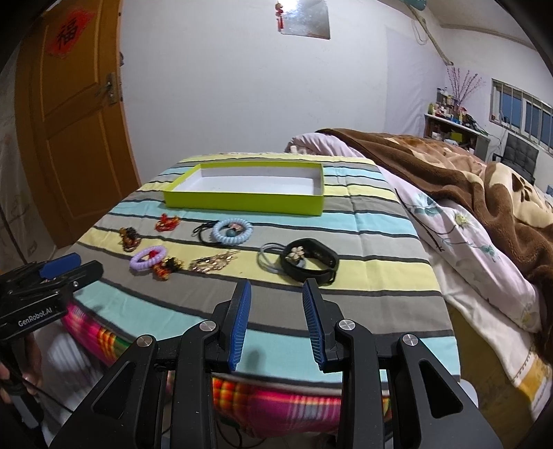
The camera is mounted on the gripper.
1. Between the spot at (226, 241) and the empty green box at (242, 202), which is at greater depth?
empty green box at (242, 202)
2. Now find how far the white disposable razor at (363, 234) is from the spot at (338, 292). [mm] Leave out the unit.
Not in frame.
